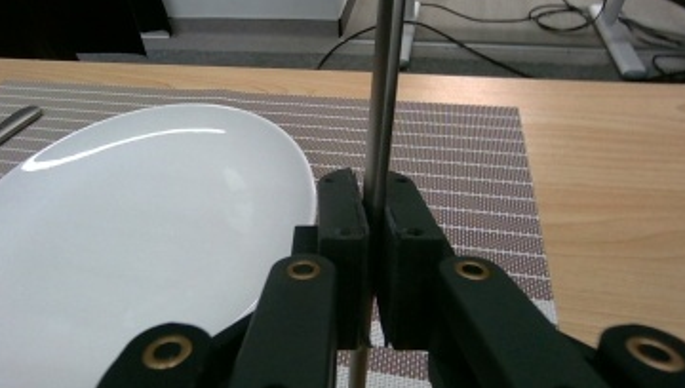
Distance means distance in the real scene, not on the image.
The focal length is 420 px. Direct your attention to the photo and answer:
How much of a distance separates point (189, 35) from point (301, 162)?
188.7cm

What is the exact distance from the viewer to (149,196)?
249mm

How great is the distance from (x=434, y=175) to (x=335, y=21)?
1.595 meters

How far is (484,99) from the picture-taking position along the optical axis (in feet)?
0.995

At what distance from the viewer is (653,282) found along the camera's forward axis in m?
0.200

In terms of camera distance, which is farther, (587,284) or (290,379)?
(587,284)

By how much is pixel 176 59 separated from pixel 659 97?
1751 millimetres

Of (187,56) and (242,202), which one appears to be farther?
(187,56)

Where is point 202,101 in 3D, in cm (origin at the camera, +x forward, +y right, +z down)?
(32.3, -11.2, -7.4)

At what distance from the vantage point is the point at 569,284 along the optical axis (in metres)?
0.201

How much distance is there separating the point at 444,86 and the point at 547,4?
6.095 feet

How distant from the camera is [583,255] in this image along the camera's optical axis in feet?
0.694

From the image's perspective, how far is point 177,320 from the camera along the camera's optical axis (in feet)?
0.630

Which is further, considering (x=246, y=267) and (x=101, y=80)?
(x=101, y=80)

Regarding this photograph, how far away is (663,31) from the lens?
63.42 inches

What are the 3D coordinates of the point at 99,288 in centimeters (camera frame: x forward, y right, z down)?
(20.7, -12.4, 4.8)

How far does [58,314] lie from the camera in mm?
198
